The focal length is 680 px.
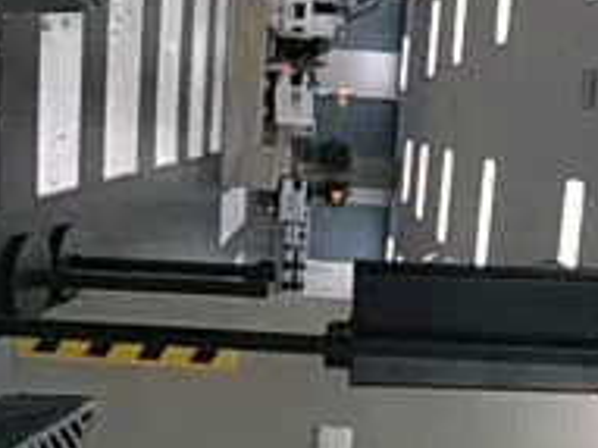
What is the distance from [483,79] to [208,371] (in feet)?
18.500

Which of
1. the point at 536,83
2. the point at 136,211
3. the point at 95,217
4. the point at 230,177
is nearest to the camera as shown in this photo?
the point at 95,217

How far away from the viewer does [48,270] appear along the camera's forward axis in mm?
2539

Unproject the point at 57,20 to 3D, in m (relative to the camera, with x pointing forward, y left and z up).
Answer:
(2.672, 0.933, 0.794)

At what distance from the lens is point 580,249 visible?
13.892 feet

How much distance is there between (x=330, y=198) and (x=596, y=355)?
979.2cm

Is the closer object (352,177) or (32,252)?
(32,252)

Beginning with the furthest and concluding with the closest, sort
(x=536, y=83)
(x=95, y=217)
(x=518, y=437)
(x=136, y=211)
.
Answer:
1. (x=536, y=83)
2. (x=136, y=211)
3. (x=95, y=217)
4. (x=518, y=437)

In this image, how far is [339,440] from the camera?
8.264ft

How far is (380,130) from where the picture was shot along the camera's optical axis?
1111.6 cm

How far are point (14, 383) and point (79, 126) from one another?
110.3cm

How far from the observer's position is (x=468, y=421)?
8.156ft

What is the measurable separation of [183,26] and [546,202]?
9.559 ft

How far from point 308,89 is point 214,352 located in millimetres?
7802

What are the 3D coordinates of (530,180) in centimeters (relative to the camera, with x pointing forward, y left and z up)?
(534.9, -187.2, 35.4)

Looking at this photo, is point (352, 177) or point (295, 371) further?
point (352, 177)

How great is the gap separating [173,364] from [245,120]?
16.617 feet

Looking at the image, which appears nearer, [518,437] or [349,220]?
[518,437]

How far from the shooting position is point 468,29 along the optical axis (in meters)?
7.826

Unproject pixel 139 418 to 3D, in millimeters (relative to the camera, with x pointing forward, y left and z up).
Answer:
(2540, 579, -710)

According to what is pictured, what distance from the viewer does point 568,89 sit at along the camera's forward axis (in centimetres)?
464.8

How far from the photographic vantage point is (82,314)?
8.959ft

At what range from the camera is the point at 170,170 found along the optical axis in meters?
4.674
